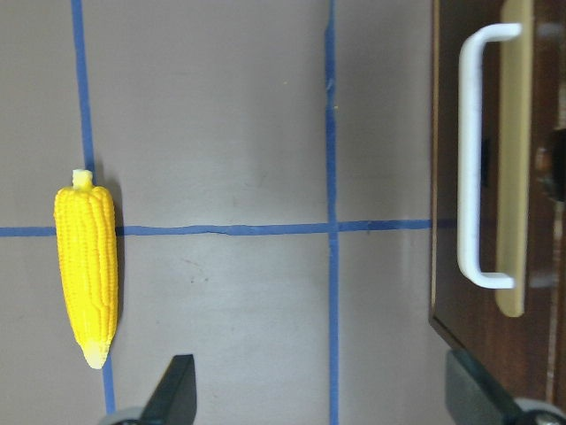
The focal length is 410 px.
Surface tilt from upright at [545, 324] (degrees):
3°
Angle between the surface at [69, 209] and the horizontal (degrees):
16°
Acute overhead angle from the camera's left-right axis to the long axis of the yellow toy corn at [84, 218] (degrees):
90°
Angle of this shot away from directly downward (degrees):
8°
